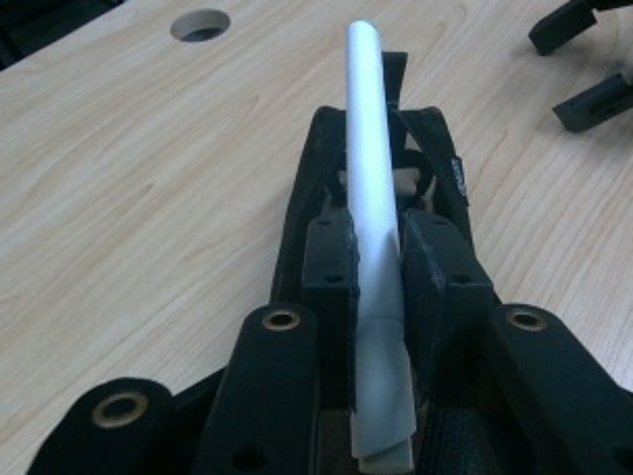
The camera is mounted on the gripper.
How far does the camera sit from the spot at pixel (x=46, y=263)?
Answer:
0.251 m
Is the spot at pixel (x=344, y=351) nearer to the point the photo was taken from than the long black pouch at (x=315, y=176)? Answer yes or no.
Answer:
Yes
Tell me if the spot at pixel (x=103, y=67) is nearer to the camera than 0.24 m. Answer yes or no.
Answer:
No
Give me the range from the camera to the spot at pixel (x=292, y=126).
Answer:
0.299 m
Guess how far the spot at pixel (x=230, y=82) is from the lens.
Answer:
0.328 m
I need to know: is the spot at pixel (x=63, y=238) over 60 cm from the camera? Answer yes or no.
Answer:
No
